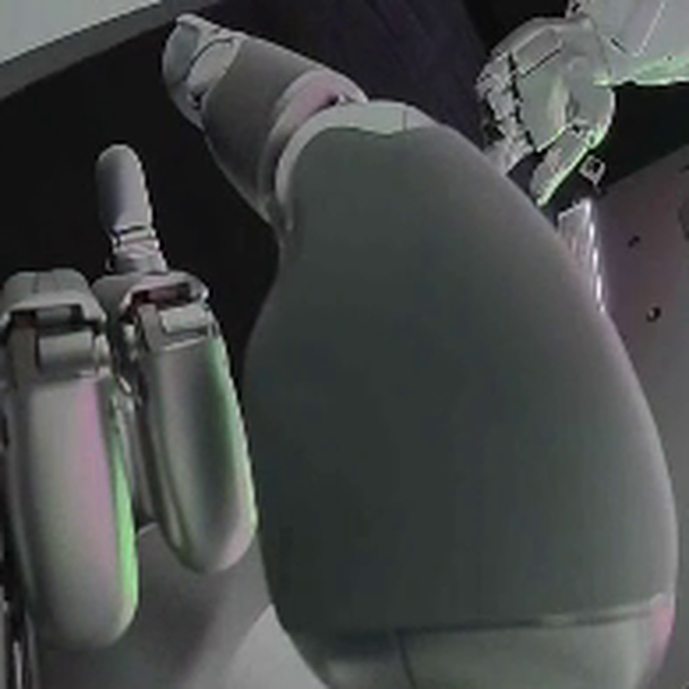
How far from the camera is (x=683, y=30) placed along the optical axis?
308mm

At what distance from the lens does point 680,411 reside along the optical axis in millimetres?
1782

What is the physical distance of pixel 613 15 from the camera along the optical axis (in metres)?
0.327

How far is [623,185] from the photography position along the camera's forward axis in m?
2.974

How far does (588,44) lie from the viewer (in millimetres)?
347

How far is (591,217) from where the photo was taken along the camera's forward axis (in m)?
3.048

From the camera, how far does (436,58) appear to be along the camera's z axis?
5.803 ft

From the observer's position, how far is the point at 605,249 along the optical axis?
275.6 cm
